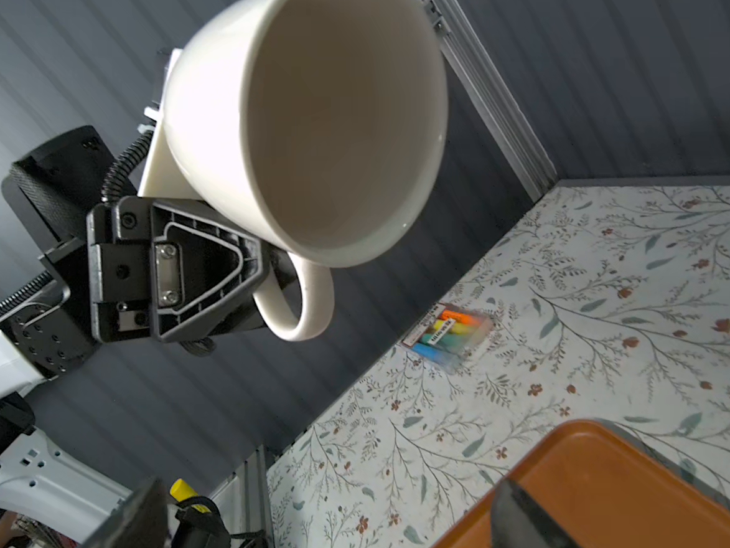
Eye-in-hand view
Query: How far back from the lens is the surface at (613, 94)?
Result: 24.6 inches
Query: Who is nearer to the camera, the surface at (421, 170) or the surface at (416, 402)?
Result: the surface at (421, 170)
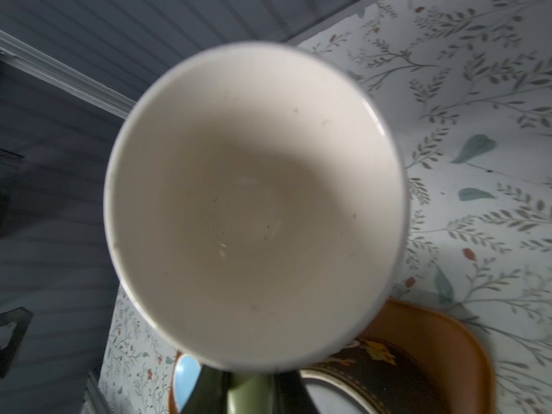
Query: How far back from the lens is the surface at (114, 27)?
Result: 16.6 inches
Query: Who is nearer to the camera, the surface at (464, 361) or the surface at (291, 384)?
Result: the surface at (291, 384)
